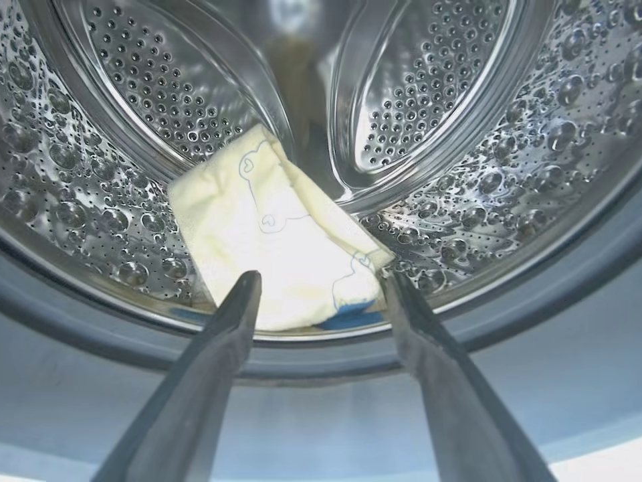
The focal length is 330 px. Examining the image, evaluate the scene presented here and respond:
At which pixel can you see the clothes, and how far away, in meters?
[271, 234], 0.217 meters

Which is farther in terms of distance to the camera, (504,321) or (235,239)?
(235,239)

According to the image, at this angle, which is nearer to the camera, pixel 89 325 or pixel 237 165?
pixel 89 325

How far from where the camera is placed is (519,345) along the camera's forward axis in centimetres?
15.9

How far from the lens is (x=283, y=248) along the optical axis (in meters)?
0.216

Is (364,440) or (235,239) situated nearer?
(364,440)

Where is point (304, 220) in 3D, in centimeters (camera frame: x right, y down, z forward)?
(-1.0, -1.3, 21.4)

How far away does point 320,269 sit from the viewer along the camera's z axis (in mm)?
212

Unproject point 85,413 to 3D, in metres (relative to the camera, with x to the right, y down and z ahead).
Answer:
(-0.097, 0.071, 0.132)

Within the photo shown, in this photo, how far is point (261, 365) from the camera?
20.1 centimetres

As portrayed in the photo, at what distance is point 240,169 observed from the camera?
23.3 cm

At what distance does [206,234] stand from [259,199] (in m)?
0.044

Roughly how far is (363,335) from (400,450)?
0.232 ft

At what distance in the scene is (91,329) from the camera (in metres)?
0.157

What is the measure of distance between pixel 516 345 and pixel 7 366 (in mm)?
219

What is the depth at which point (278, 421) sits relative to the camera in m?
0.174

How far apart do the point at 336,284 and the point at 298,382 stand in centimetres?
6.2

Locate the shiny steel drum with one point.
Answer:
[498,167]

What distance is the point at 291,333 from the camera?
0.216 meters
